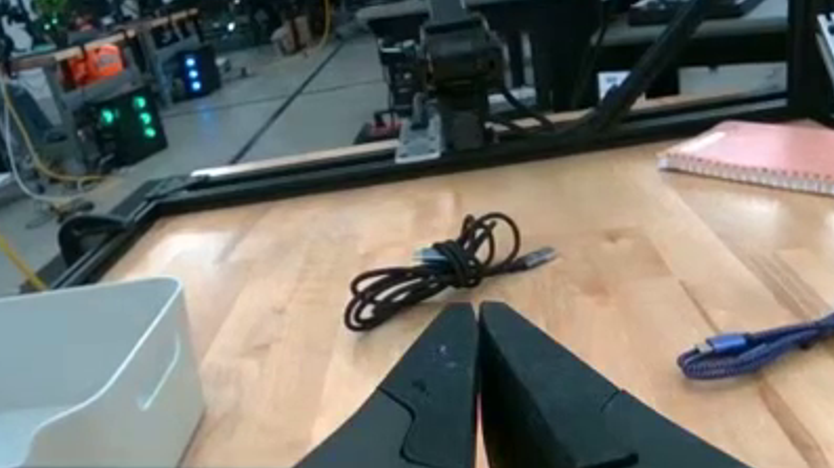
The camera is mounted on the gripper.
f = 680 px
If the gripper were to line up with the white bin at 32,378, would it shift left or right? Confirmed: left.
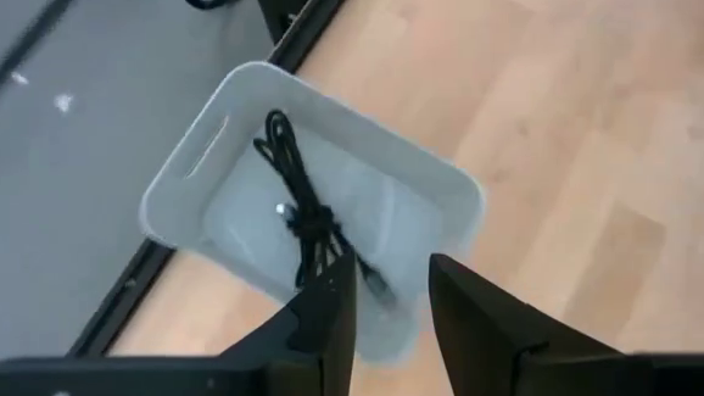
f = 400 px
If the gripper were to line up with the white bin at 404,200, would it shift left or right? Confirmed: right.
